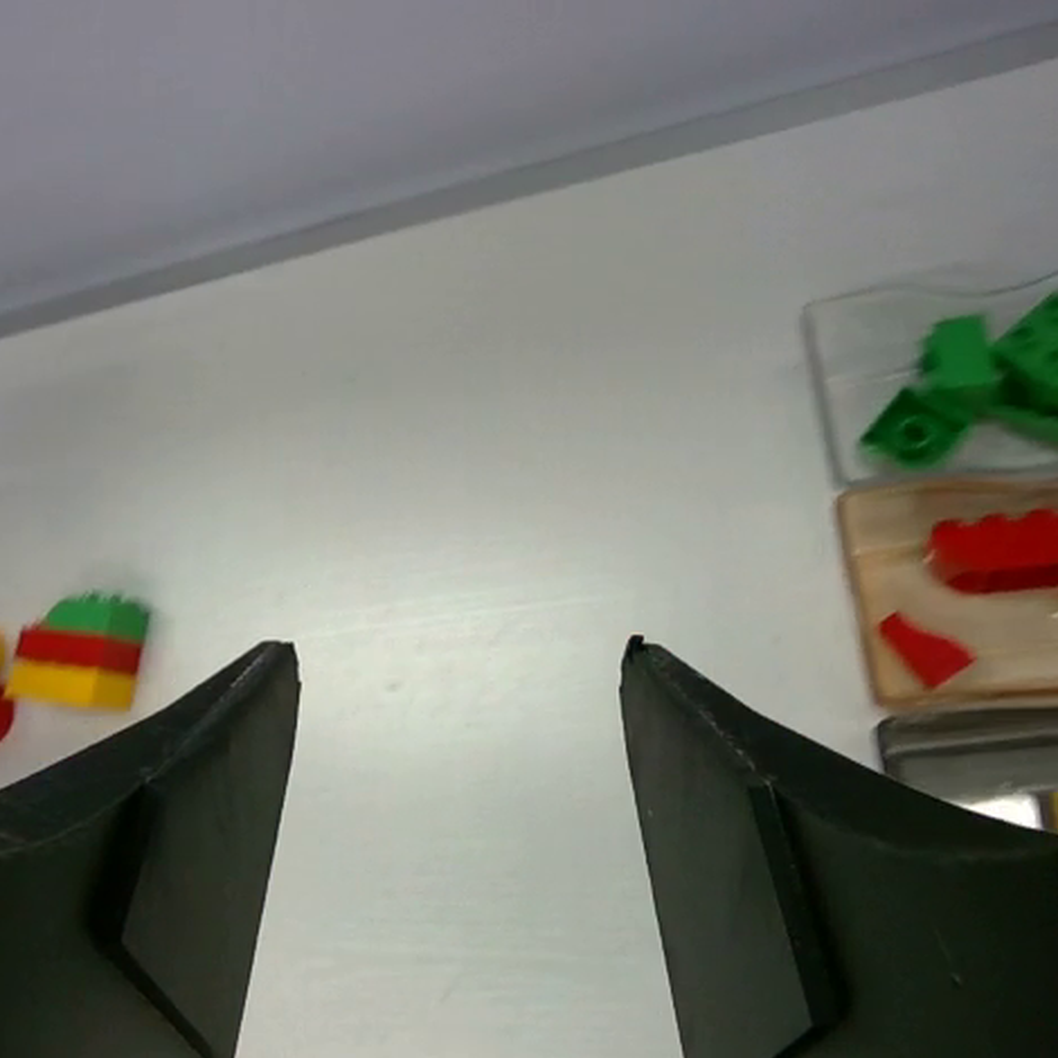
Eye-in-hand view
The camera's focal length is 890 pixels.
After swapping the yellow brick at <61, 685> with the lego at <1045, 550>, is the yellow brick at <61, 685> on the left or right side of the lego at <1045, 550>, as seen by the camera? right
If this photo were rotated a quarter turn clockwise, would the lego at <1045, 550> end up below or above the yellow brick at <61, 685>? below
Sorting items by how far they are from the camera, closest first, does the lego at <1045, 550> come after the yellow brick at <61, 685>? no
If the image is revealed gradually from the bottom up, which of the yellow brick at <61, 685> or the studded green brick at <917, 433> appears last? the studded green brick
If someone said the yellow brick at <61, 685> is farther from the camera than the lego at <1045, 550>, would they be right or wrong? right
